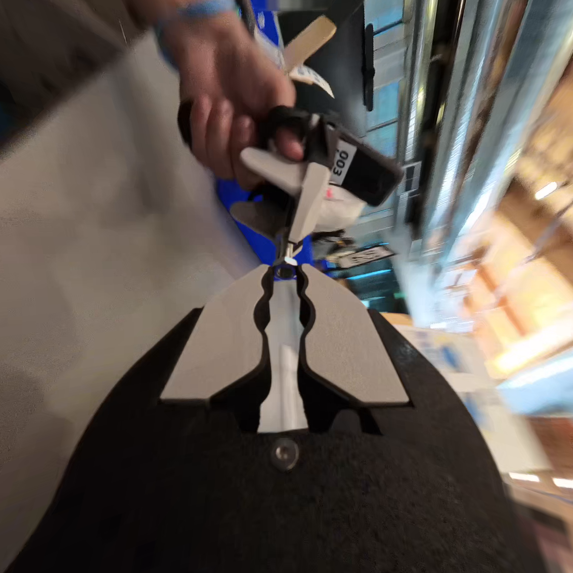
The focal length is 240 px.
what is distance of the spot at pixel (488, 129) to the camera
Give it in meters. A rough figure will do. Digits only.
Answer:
2.7
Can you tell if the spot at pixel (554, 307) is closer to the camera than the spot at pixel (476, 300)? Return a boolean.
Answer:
True
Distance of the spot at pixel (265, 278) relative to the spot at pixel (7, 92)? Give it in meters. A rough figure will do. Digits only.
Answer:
0.3
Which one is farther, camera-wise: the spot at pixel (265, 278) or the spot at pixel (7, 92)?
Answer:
spot at pixel (7, 92)
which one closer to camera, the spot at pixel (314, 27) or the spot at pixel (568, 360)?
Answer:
spot at pixel (314, 27)
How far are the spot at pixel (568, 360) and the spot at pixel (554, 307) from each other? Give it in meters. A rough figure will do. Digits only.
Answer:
1.4
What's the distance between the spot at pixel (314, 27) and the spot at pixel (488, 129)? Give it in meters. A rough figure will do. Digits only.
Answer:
2.8
